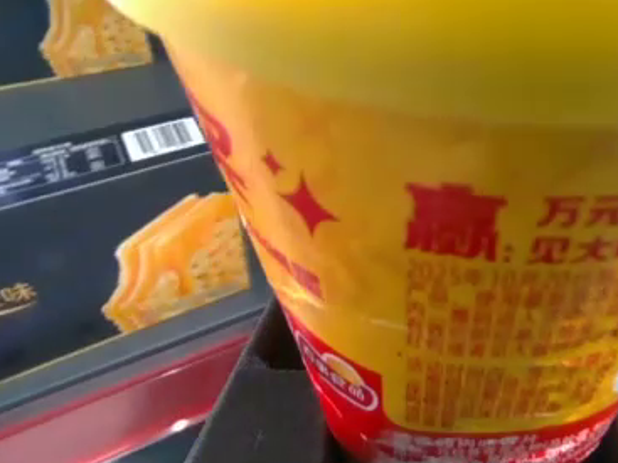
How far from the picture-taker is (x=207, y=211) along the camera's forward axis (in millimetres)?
266

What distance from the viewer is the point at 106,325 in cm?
28.4

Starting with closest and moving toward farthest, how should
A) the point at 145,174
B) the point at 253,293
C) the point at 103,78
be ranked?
1. the point at 145,174
2. the point at 253,293
3. the point at 103,78

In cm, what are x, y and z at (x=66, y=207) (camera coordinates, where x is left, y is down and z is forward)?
(9.1, -0.9, 23.0)

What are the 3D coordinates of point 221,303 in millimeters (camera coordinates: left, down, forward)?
(46, 39, 311)

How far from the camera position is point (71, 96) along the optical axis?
42.6 cm

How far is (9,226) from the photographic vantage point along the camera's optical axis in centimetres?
22.3

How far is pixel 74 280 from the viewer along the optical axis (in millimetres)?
255

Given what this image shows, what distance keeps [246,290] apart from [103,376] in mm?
81

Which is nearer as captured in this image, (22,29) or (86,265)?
(86,265)

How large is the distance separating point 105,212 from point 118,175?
0.02 m

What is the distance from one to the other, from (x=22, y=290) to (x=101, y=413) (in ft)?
0.26

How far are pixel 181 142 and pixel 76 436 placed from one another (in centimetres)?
15.5

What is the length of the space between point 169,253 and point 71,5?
22.9cm

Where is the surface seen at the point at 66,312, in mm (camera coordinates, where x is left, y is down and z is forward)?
(106, 36, 266)

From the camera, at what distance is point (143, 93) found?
43.8 centimetres

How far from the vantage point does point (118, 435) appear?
299 mm

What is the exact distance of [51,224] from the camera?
232mm

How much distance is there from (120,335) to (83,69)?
231 mm

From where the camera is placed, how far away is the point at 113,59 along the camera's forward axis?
44.0 cm

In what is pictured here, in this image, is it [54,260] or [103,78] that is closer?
[54,260]

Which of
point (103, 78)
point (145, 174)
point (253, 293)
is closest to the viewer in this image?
point (145, 174)
